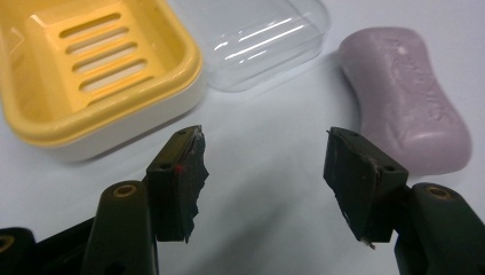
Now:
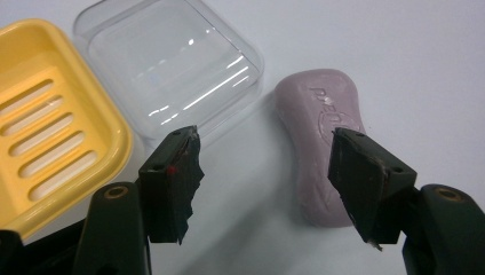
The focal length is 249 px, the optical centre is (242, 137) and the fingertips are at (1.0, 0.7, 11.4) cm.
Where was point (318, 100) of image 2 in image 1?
[392, 49]
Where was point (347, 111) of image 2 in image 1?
[421, 61]
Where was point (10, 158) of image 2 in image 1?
[73, 74]
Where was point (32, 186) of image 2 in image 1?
[91, 99]
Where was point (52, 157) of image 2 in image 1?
[112, 79]
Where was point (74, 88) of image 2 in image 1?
[142, 21]
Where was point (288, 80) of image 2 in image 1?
[359, 33]
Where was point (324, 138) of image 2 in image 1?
[398, 82]
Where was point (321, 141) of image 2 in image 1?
[395, 85]
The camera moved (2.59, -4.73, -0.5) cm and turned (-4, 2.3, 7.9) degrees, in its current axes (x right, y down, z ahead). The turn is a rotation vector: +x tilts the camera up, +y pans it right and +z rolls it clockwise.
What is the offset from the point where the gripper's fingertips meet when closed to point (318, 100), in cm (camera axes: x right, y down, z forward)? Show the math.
Match in image 1: (392, 49)
Lens distortion: small
With the camera's turn undone = (392, 49) rotated by (4, -2.3, -7.9) degrees = (368, 12)
Shift in y = 12 − 100 = -88 px
Pixels from centre = 12 − 137 = -125 px
Depth = (focal length × move down − pixels from centre × move ahead) / shift = (249 × (-4.73) − (-125) × (-0.5)) / (-88) = (-1177.77 − 62.5) / (-88) = -1240.27 / (-88) = 14.1 cm
Right of the camera = (x − centre x) × depth / focal length = (318 − 242) × 14.1 / 249 = 4.3 cm
Down from the camera = (y − centre y) × depth / focal length = (100 − 137) × 14.1 / 249 = -2.1 cm
From the fingertips = (right, down, depth) − fingertips = (4.3, -2.1, 14.1) − (1.0, 0.7, 11.4) = (3.3, -2.8, 2.7) cm
Is that point where the fingertips would close? no
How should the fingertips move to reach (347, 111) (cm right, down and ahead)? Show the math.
Match in image 1: (421, 61)
Lens distortion: small
With the camera's turn undone = (421, 61) rotated by (4, -2.3, -7.9) degrees = (398, 20)
Shift in y = 20 − 111 = -91 px
Pixels from centre = 20 − 137 = -117 px
Depth = (focal length × move down − pixels from centre × move ahead) / shift = (249 × (-4.73) − (-117) × (-0.5)) / (-91) = (-1177.77 − 58.5) / (-91) = -1236.27 / (-91) = 13.6 cm
Right of the camera = (x − centre x) × depth / focal length = (347 − 242) × 13.6 / 249 = 5.7 cm
Down from the camera = (y − centre y) × depth / focal length = (111 − 137) × 13.6 / 249 = -1.4 cm
From the fingertips = (right, down, depth) − fingertips = (5.7, -1.4, 13.6) − (1.0, 0.7, 11.4) = (4.7, -2.1, 2.2) cm
Is that point where the fingertips would close? no
